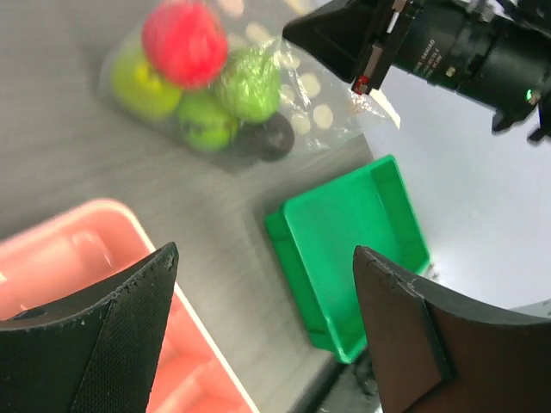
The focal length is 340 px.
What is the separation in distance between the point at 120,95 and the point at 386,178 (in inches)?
21.69

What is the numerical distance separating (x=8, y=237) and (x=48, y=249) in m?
0.033

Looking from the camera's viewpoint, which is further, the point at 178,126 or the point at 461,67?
the point at 178,126

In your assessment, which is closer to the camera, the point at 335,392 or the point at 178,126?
the point at 178,126

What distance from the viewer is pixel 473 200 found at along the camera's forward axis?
2.402 feet

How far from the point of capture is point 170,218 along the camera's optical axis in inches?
16.20

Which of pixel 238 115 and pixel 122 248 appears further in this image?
pixel 238 115

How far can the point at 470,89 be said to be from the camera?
251 mm

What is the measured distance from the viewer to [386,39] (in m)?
0.249

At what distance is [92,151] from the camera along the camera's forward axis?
36.8cm

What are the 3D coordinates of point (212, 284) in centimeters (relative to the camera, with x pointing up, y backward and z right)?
(-9.7, -42.9, -8.1)

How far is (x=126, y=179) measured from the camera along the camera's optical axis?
1.269ft

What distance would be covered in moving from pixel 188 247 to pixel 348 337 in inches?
11.33

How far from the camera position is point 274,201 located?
1.754 ft

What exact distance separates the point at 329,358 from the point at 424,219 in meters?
0.446

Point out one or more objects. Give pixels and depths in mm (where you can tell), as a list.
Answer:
- bag (284, 95)
- round green fruit (250, 83): 349 mm
- yellow-green pear (142, 86): 333 mm

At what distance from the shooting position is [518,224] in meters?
0.699

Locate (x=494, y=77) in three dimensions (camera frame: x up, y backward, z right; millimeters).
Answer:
(94, -238, 155)
